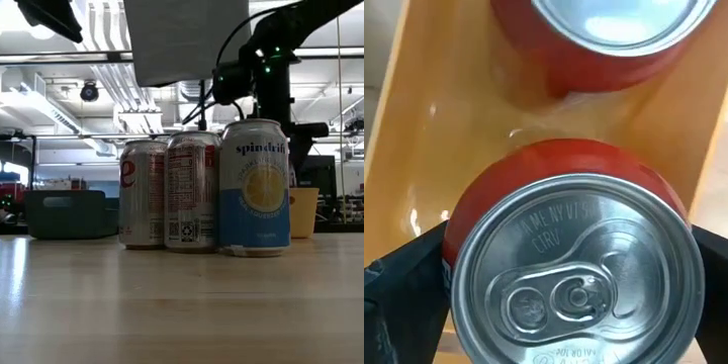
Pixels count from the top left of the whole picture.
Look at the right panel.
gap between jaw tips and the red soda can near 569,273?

39 mm.

